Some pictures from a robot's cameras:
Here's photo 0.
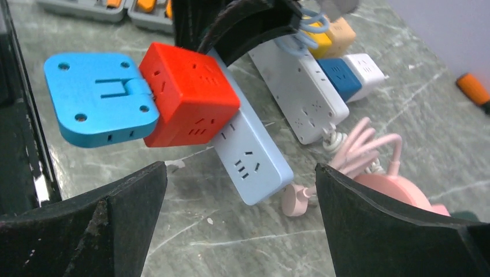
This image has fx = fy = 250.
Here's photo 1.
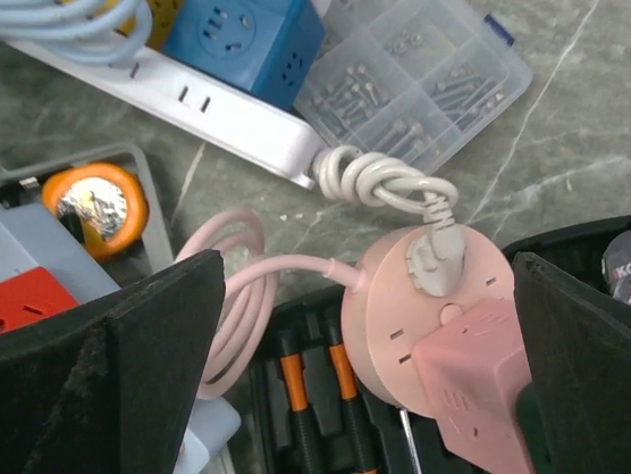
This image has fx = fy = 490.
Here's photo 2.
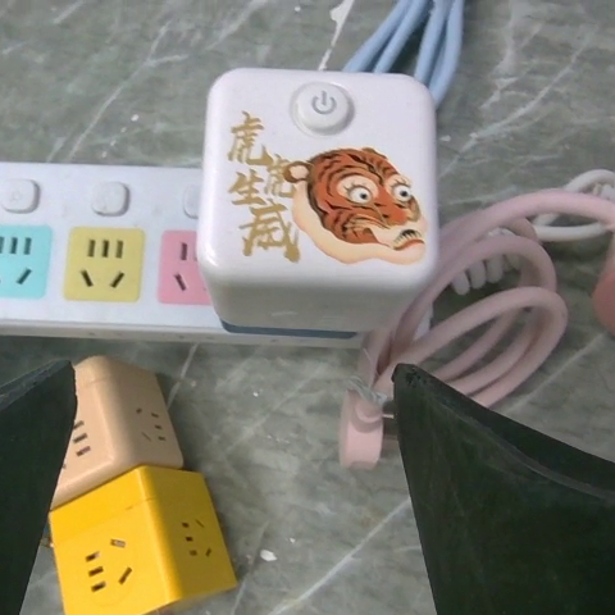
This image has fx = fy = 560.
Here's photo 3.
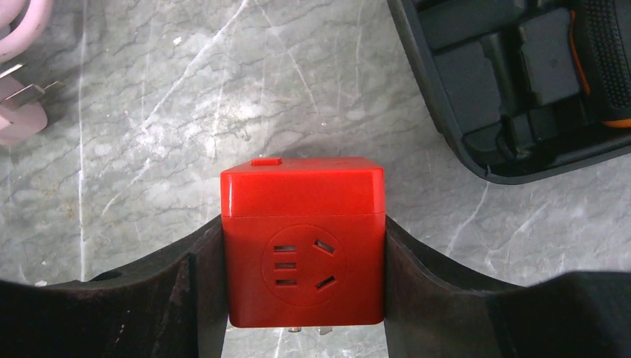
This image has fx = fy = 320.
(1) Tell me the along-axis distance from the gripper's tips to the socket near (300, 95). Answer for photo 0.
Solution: 0.184 m
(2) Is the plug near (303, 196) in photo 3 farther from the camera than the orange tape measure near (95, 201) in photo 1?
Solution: No
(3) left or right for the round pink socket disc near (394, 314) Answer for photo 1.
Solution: Right
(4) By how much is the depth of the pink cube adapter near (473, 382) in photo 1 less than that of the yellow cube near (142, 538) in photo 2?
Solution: 0.031 m
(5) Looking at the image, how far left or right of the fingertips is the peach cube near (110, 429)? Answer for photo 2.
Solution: Left: 0.059 m
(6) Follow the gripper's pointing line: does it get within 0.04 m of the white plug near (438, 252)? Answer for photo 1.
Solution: No
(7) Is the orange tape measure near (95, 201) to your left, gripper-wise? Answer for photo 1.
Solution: Yes
